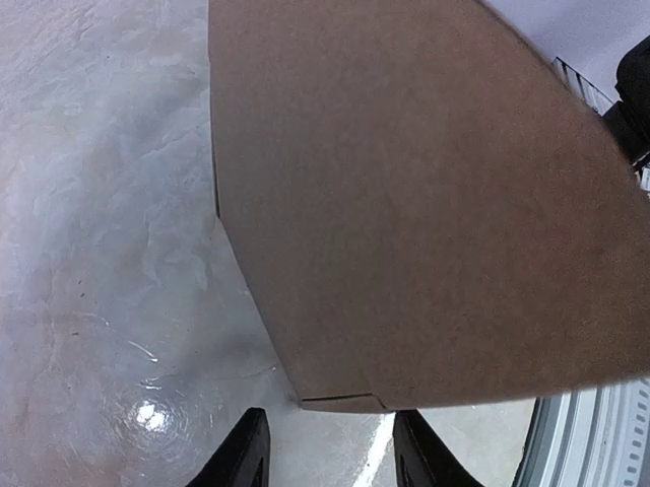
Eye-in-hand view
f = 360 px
For this image, determine the depth of the point at (599, 68). (in inches) Roughly is fine. Spell it out.

sixteen inches

If you stretched a string from the point at (305, 449) straight to the point at (39, 421), how long would it be (inches)? Roughly is fine. Spell it out.

five inches

How much further away from here is the point at (46, 98) than the point at (305, 449) (inches)? Roughly is fine. Spell it out.

two inches

How far away does the point at (252, 282) sit from the point where this was shot (inches)? Roughly is fine. Spell it out.

six inches

